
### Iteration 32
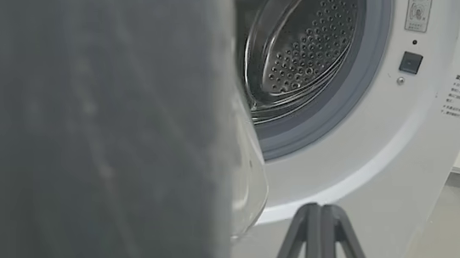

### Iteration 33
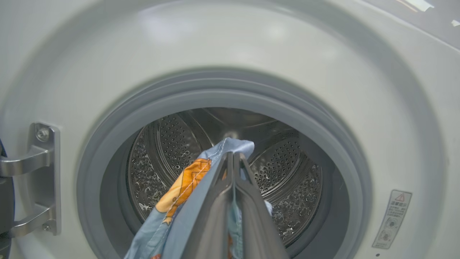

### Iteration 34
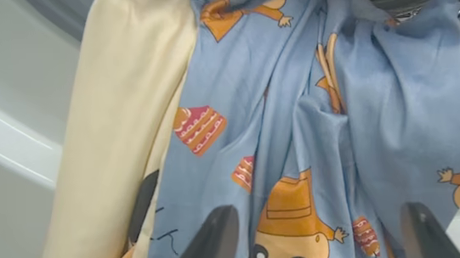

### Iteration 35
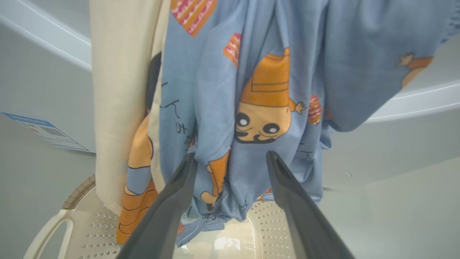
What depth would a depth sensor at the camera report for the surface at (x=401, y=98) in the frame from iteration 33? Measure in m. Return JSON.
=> {"estimate_m": 0.153}
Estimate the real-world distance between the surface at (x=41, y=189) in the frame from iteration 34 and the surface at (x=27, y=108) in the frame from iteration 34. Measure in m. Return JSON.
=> {"estimate_m": 0.039}
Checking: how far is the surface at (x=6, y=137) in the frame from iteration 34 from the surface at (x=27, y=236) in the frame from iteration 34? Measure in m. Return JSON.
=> {"estimate_m": 0.074}
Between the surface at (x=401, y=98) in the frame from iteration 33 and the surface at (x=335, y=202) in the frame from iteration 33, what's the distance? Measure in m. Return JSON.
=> {"estimate_m": 0.146}
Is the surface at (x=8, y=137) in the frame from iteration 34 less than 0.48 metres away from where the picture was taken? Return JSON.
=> {"estimate": true}
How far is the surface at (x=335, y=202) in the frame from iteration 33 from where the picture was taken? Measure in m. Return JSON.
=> {"estimate_m": 0.226}
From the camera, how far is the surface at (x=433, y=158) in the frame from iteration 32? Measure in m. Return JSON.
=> {"estimate_m": 0.419}
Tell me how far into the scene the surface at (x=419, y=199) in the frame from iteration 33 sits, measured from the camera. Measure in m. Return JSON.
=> {"estimate_m": 0.178}
